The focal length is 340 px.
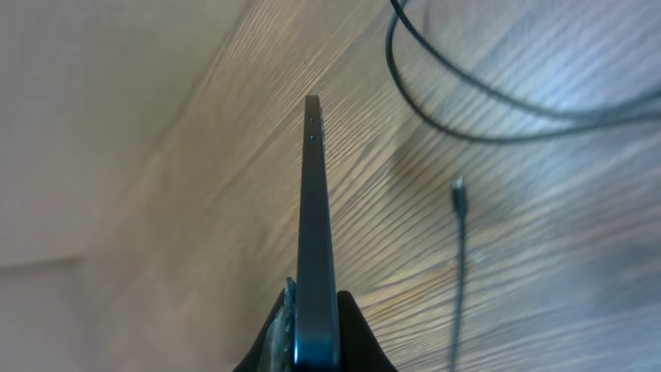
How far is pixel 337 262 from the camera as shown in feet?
1.168

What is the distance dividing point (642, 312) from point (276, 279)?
13.06 inches

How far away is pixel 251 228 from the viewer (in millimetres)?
434

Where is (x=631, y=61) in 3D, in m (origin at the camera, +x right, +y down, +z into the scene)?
(0.195, -0.079, 0.213)

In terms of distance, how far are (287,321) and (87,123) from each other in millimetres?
526

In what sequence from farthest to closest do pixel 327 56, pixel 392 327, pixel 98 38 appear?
pixel 98 38
pixel 327 56
pixel 392 327

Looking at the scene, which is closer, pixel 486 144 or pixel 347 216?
pixel 486 144

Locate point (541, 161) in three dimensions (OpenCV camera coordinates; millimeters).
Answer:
(157, -17, 243)

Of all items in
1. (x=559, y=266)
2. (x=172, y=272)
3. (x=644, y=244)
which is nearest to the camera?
(x=644, y=244)

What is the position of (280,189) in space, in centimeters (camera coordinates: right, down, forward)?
(-5.6, 0.6, 40.1)

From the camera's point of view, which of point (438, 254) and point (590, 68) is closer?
point (590, 68)

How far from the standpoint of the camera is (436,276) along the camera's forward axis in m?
0.292

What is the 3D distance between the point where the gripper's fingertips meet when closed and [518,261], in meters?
0.218

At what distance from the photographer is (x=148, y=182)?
59.3 cm

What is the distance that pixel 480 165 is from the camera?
26.8 centimetres

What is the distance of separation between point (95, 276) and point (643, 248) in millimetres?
927

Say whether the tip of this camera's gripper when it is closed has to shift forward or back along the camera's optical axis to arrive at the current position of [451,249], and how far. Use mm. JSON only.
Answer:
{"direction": "forward", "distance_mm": 189}

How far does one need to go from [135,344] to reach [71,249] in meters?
0.269

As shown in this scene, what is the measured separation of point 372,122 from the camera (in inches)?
12.78

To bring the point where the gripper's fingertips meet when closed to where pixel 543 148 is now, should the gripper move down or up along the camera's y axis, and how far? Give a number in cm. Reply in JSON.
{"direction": "up", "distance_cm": 6.1}

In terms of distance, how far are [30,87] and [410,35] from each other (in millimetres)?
431

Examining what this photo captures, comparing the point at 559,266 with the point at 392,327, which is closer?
the point at 559,266

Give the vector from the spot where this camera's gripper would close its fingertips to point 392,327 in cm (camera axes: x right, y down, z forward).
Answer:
(6.3, 10.1, 22.5)

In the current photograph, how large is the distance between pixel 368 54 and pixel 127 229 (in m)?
0.578

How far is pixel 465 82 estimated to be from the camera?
0.273 metres

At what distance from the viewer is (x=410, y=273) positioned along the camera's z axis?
0.307 metres

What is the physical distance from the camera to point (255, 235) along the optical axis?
42.9cm
